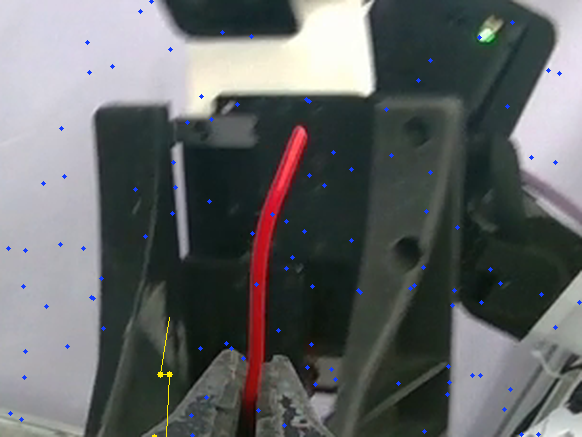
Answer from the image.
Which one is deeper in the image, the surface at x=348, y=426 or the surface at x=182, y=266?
The surface at x=182, y=266
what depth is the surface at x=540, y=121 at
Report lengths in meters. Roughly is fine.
Around 0.73m
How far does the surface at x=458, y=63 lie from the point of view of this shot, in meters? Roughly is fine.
Around 0.30m
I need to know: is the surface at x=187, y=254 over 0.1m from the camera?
Yes
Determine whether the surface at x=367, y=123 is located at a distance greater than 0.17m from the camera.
Yes
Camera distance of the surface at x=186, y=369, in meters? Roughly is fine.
Around 0.24m
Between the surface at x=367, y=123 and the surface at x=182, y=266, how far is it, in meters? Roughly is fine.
Around 0.07m
